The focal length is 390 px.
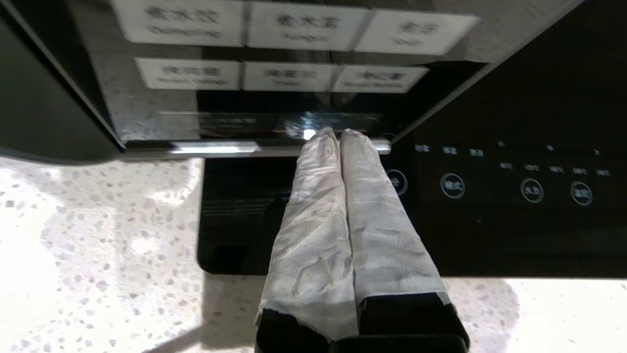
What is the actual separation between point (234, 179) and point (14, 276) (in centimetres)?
9.3

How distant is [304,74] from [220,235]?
9.6cm

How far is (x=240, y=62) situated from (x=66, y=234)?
11.9cm

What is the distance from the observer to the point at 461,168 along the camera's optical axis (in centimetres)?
20.4

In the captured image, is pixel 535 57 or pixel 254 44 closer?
pixel 254 44

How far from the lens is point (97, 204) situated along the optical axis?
161 mm

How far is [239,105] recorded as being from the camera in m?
0.113

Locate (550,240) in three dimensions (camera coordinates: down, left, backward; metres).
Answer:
(0.033, -0.123, -0.206)

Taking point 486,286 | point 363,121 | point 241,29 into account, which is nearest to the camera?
point 241,29

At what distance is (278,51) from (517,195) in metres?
0.173

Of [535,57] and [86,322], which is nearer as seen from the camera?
[86,322]

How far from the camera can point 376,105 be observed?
0.395ft

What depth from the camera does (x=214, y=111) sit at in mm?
115

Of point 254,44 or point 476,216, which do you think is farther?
point 476,216

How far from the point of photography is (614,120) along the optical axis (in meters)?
0.240

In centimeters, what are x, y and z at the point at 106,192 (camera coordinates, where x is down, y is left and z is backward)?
(0.7, 8.9, -16.3)

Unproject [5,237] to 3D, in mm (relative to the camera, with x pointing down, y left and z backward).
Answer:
(24, 122, -150)

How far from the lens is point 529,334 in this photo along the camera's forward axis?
0.192m

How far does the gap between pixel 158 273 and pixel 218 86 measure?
9.7 centimetres

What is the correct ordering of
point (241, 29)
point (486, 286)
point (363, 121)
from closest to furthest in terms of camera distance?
point (241, 29) → point (363, 121) → point (486, 286)

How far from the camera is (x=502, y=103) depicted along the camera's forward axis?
0.222 metres

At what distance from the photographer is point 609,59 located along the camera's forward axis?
0.833ft

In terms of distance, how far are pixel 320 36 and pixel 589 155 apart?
0.710 ft
